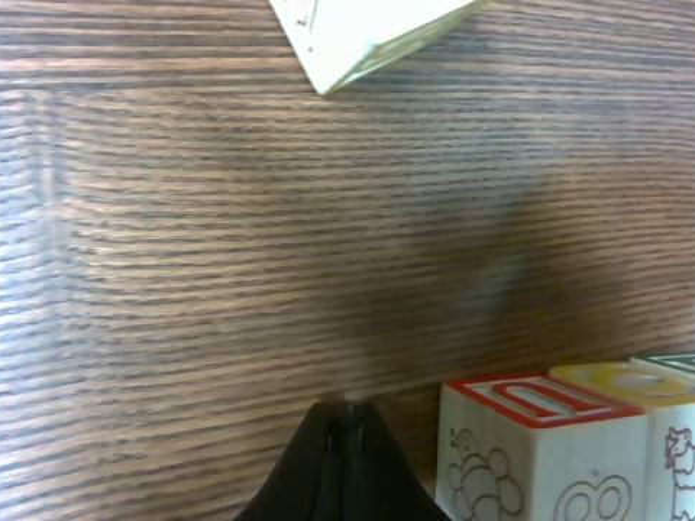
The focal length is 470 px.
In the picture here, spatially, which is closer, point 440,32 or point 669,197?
point 440,32

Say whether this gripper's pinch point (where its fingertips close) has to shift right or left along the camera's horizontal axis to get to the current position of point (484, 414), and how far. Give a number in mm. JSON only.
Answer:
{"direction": "right", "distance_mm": 28}

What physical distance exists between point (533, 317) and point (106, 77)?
0.11 metres

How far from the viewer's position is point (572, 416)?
8.7cm

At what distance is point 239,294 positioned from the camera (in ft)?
0.30

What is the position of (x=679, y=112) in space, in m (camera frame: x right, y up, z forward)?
(0.094, 0.042, 0.132)

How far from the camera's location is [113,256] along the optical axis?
8.3cm

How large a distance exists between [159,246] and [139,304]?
11 mm

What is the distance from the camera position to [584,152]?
4.74 inches

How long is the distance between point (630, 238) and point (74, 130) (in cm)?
13.4

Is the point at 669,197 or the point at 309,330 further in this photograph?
the point at 669,197

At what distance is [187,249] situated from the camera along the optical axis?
3.44 inches

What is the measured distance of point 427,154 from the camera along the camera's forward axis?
104mm

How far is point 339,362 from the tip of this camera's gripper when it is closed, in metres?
0.01

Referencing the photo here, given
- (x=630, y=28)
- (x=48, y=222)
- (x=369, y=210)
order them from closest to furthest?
(x=48, y=222)
(x=369, y=210)
(x=630, y=28)

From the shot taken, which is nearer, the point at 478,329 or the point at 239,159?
the point at 239,159

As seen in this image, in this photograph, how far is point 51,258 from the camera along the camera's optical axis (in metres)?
0.08

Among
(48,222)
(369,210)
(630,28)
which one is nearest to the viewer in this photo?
(48,222)

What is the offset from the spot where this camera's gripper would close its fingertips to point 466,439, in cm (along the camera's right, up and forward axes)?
(2.6, -0.3, 0.2)

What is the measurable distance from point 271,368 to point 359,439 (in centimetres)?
2.6

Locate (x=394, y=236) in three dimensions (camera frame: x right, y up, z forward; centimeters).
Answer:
(1.0, 0.5, 10.2)

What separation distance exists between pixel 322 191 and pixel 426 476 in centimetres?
6.9

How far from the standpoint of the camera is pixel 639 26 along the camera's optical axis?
0.12 meters

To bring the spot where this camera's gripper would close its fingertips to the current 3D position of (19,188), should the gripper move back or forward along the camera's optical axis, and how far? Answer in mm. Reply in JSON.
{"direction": "back", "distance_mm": 18}

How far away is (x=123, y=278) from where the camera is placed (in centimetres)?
8.4

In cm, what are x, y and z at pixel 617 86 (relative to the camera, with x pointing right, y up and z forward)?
(7.1, 4.6, 12.3)

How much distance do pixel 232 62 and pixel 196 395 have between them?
64 millimetres
